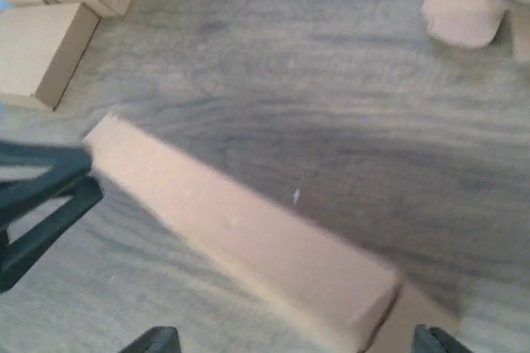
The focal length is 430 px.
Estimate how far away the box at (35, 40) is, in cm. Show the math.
True span ≈ 14.6 cm
Endpoints: (4, 103), (54, 4)
Span in the image = √((54 - 4)² + (103 - 4)²) = 111 px
Depth = focal length · true span / span in the image = 430 · 14.6 / 111 = 56.6 cm
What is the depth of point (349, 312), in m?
0.137
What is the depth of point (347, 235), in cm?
30.2
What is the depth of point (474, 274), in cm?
25.7
